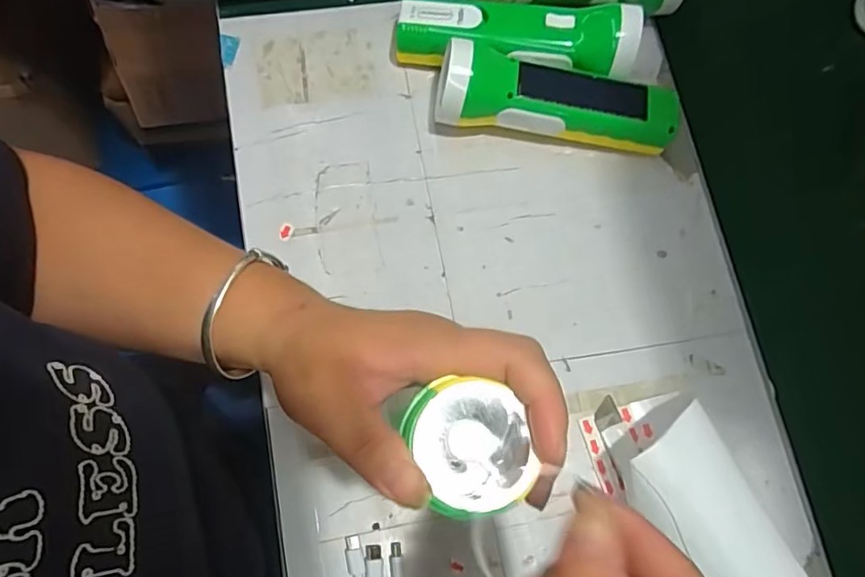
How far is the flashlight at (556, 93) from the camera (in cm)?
38.7
